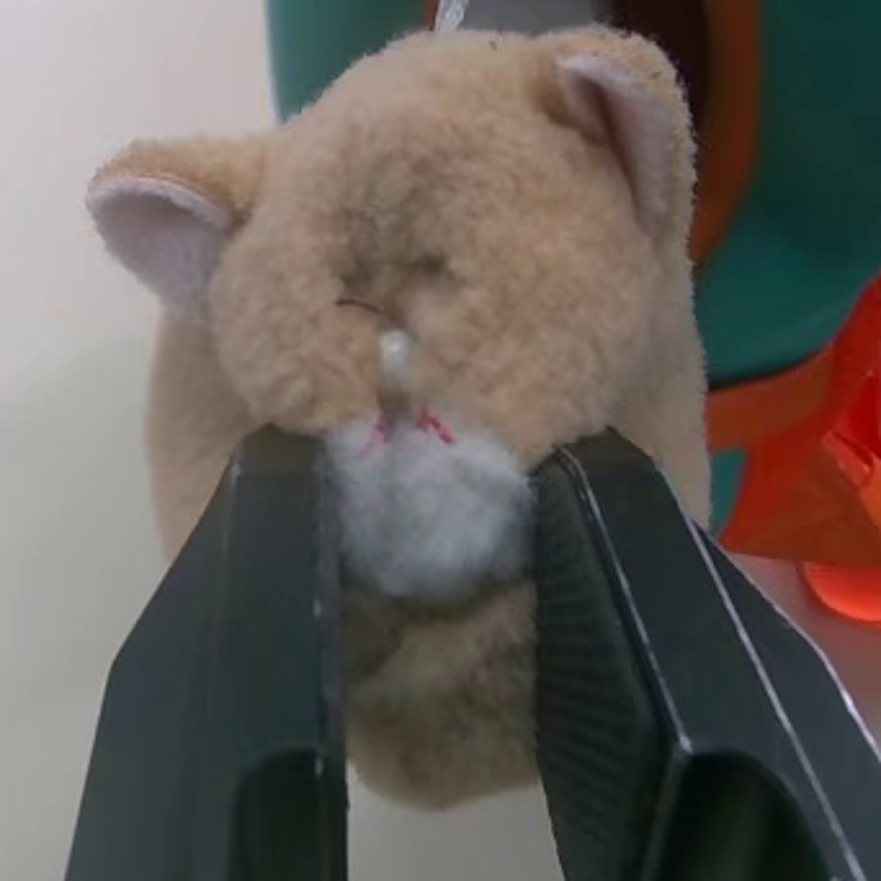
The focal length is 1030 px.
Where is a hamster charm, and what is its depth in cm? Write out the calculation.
Location: (434, 312)
Opposite edges: (365, 57), (527, 781)
Apparent size = √((527 − 365)² + (781 − 57)²) = 742 px
Real size ≈ 6.5 cm
Depth = focal length × real size ÷ apparent size = 1030 × 6.5 ÷ 742 = 9.0 cm
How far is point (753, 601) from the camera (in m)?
0.067
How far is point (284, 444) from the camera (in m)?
0.081
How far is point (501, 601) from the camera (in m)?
0.082
